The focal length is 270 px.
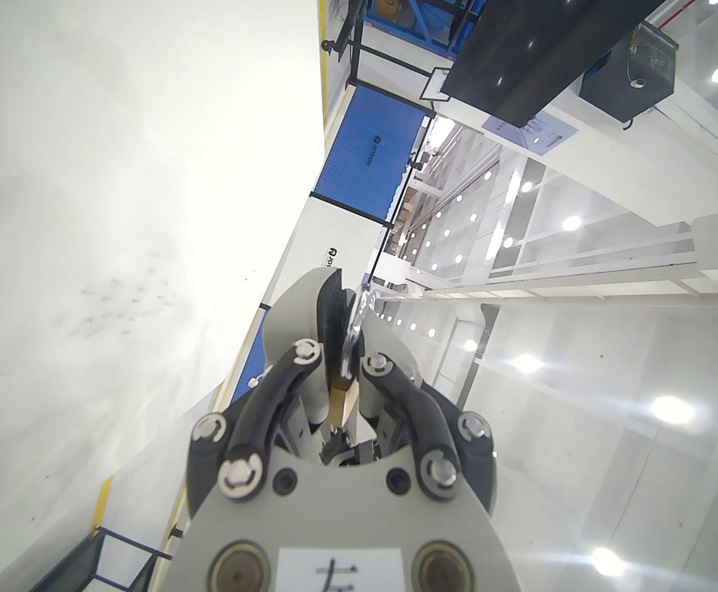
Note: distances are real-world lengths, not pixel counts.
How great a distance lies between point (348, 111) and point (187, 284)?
341.6cm

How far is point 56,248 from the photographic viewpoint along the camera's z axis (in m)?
0.13

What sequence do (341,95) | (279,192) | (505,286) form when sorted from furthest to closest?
(505,286), (341,95), (279,192)

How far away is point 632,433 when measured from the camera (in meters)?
2.98

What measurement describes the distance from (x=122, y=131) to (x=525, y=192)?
19.646ft

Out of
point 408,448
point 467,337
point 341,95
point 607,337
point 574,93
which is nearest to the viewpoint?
point 408,448

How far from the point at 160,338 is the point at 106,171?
185 mm

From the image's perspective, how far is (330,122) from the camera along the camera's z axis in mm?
2951

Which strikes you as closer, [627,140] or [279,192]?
[279,192]

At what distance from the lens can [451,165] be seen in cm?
603.4

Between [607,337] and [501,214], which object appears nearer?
[607,337]

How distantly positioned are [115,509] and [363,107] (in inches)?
168.22

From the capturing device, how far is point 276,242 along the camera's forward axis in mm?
553

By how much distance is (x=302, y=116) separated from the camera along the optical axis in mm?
389

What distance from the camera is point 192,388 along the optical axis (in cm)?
43.7

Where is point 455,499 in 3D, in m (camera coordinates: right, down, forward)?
(0.023, 0.045, 0.057)

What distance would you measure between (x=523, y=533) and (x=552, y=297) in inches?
139.39

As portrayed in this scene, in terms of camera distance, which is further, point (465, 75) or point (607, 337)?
point (607, 337)

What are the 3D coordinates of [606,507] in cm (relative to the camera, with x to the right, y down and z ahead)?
(317.2, 260.8, 293.8)

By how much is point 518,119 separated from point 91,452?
10.006 ft

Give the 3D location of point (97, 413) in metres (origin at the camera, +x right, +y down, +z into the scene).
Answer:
(-0.221, 0.103, 0.221)

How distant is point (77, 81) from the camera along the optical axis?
0.11 meters

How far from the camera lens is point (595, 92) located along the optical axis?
2.02m
